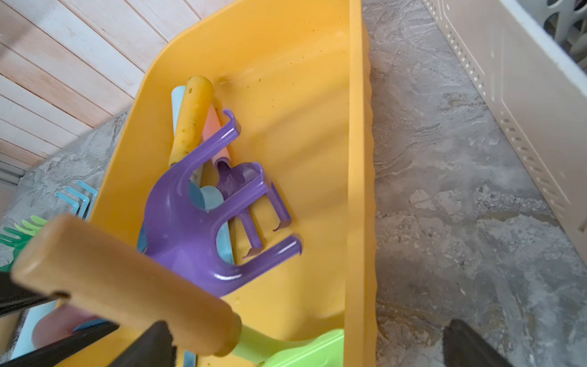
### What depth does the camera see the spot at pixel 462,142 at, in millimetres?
That's 190 mm.

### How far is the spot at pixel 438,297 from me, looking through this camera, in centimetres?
Looks like 16.8 cm.

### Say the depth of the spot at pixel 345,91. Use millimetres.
256 mm or so.

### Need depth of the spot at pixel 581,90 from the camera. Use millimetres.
It's about 88 mm away.

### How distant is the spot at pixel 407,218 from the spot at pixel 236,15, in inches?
Estimated: 9.5 in.

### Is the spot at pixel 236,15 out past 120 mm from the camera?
yep

